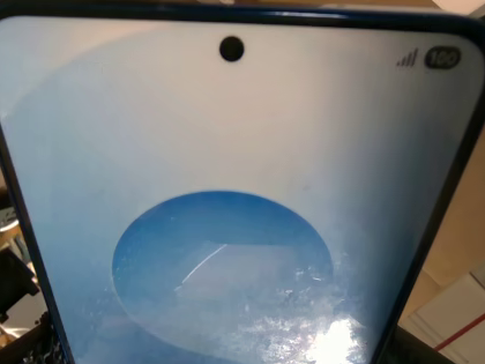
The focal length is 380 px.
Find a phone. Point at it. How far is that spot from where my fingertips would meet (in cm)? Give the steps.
Where the fingertips would meet: pixel (218, 341), depth ≈ 9.5 cm
Phone: pixel (233, 142), depth ≈ 6.7 cm
Forward = object depth - fingertip depth = 6.7 - 9.5 = -2.8 cm
Right of the fingertips ≈ 0.3 cm
Down from the fingertips ≈ -4.5 cm
Straight-line distance = √(forward² + right² + down²) = √((-2.8)² + 0.3² + (-4.5)²) = 5.3 cm
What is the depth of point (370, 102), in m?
0.062
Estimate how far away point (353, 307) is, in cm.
8.4
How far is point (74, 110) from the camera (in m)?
0.066
